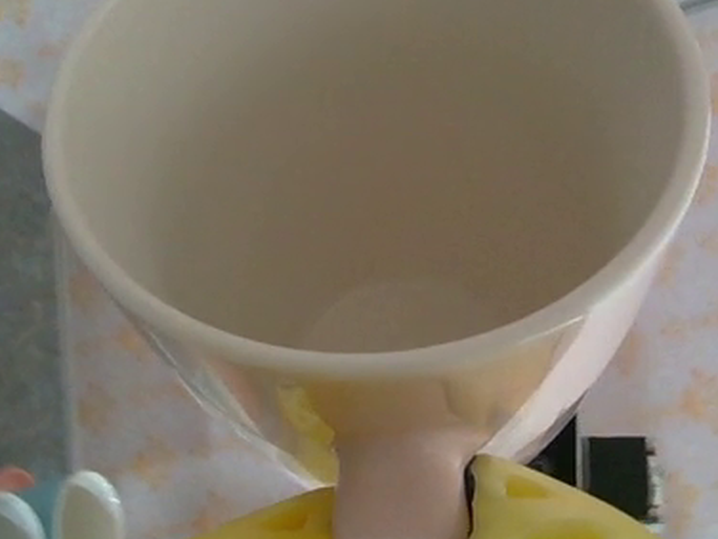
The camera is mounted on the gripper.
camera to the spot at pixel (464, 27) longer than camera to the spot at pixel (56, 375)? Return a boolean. false
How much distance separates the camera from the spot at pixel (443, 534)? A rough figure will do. 76 millimeters from the camera.
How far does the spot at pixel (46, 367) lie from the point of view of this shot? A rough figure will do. About 733 millimeters.
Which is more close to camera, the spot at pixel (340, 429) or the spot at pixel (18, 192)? The spot at pixel (340, 429) is nearer the lens.
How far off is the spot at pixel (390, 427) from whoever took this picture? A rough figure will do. Approximately 81 millimeters.
